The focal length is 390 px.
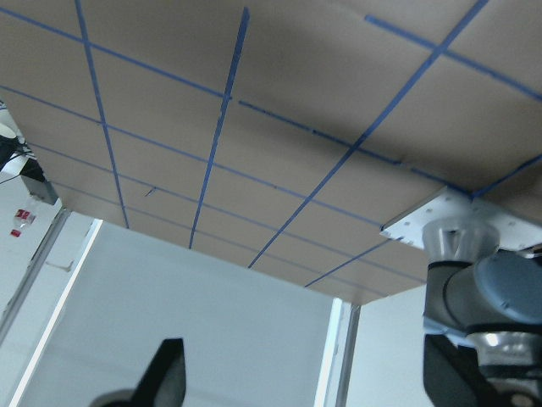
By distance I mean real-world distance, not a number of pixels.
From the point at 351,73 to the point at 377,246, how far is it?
604mm

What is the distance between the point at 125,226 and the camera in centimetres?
146.2

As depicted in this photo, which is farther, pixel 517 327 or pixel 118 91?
pixel 118 91

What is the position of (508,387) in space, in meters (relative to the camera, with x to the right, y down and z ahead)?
(0.334, 0.261, 0.553)

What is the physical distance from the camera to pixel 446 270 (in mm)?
767

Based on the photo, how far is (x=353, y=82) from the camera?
569mm

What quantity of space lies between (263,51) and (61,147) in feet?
2.291

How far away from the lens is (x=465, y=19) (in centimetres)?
44.5

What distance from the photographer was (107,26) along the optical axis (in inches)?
23.37

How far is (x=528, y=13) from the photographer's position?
420 mm

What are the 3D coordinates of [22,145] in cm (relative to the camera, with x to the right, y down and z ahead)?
(-75.1, -17.4, 117.8)

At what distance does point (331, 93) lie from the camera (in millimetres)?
599

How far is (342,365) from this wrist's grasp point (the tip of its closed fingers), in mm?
1483

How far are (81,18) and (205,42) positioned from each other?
196 mm

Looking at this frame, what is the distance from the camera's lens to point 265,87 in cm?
62.4

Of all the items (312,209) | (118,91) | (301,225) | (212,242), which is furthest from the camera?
(212,242)

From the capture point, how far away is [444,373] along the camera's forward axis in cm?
12.8

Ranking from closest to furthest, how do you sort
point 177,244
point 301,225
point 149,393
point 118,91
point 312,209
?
1. point 149,393
2. point 118,91
3. point 312,209
4. point 301,225
5. point 177,244

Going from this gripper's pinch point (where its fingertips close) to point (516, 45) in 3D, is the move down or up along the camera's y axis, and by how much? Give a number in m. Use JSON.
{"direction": "up", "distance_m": 0.242}

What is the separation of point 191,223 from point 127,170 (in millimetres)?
299

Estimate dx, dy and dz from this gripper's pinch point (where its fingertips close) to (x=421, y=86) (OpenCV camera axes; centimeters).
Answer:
(19.4, -21.9, 38.4)

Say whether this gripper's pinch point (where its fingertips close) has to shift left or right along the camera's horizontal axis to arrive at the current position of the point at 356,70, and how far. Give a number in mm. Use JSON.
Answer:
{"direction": "right", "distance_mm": 105}

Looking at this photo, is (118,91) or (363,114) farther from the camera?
(118,91)

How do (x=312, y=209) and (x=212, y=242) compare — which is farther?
(x=212, y=242)

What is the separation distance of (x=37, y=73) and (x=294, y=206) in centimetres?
60.2

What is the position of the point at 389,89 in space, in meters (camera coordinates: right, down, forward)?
(0.168, -0.163, 0.564)

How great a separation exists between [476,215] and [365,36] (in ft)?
1.520
